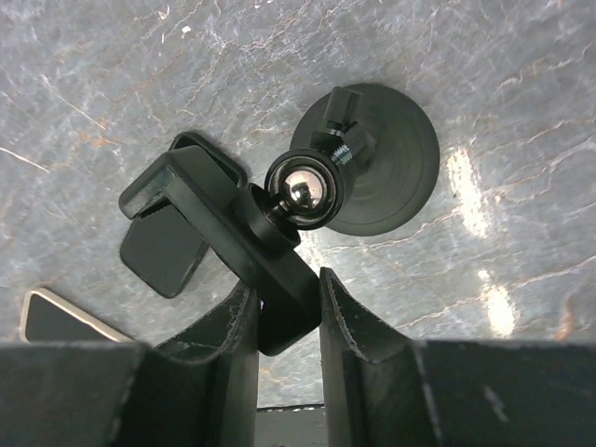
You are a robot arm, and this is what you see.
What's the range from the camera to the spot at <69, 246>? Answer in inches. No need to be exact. 15 in.
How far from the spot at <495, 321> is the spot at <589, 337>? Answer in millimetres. roughly 62 mm
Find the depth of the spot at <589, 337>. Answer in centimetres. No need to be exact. About 26 cm.
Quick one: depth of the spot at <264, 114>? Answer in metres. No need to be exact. The camera is 0.30 m from the spot at <264, 114>.
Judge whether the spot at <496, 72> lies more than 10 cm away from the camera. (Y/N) Y
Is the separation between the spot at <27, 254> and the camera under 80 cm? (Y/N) Y
